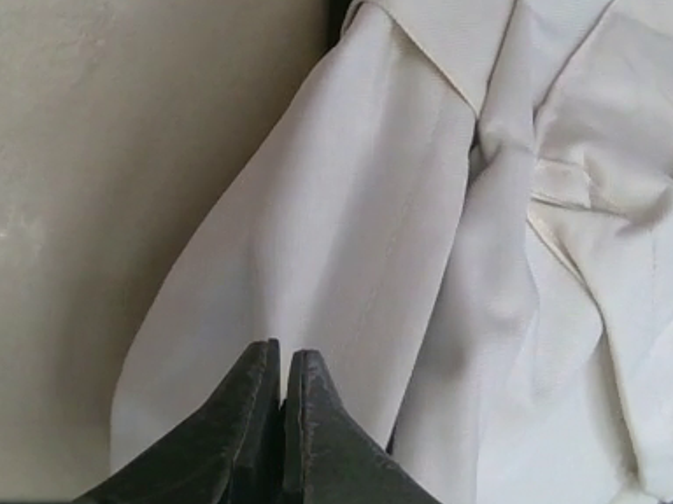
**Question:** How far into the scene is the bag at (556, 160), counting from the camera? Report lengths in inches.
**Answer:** That's 9.7 inches.

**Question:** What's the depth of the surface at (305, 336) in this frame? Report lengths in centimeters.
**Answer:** Roughly 20.1 centimeters.

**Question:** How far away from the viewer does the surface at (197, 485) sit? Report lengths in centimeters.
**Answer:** Estimated at 8.1 centimeters.

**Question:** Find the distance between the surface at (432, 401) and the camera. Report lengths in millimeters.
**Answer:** 217 millimeters from the camera.

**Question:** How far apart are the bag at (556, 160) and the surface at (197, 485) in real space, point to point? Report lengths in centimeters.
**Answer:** About 19.6 centimeters, straight-line.

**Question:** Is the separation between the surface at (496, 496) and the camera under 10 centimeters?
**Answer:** no

